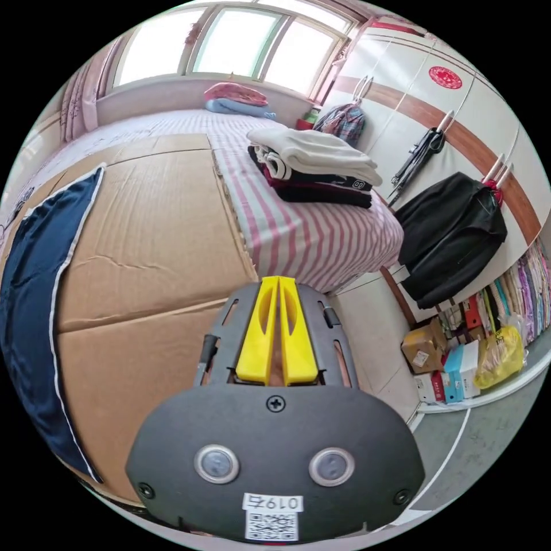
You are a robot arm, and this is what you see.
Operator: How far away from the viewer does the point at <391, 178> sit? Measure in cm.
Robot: The depth is 99.6 centimetres.
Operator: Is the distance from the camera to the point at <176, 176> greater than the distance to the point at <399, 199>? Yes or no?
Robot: No
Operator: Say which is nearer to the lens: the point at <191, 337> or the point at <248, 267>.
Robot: Going with the point at <191, 337>.
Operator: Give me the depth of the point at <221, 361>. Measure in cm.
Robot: Close to 6.2 centimetres.
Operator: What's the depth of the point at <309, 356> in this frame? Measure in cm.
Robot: The depth is 6.6 centimetres.
